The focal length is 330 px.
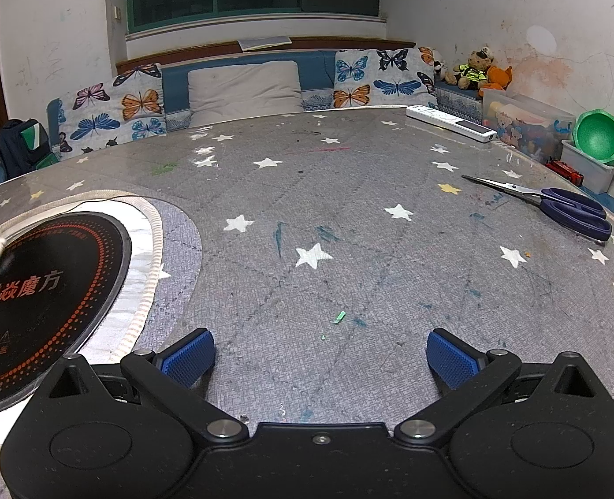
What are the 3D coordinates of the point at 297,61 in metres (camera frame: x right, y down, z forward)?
(-0.064, -1.078, 1.672)

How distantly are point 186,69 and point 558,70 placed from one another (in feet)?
6.35

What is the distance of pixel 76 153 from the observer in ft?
4.29

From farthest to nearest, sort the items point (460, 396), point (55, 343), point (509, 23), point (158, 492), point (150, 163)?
point (509, 23)
point (150, 163)
point (55, 343)
point (460, 396)
point (158, 492)

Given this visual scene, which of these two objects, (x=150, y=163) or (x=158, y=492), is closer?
(x=158, y=492)

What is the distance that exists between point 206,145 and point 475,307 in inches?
14.84

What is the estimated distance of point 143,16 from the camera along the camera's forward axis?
1810mm

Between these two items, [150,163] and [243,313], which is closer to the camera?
[243,313]

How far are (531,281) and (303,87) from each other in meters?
1.81

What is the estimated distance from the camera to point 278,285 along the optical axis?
0.20m

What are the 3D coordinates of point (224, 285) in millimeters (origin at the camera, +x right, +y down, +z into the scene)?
(-51, 22, 198)

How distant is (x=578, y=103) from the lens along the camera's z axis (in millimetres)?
1033

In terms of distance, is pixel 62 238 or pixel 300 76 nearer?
pixel 62 238

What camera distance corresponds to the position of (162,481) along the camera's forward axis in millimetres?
39

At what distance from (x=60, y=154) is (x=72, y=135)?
0.12m

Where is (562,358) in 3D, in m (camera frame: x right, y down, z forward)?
(0.072, 0.031, 0.069)

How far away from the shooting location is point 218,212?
27.0 cm

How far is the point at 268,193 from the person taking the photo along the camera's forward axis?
0.963 ft

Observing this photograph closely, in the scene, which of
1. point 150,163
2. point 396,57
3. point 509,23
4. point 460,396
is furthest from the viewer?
point 396,57

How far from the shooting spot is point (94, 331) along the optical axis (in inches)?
6.70

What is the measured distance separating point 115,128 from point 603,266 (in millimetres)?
1817

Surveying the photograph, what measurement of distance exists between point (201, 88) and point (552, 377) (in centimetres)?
182.6

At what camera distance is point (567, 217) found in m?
0.24
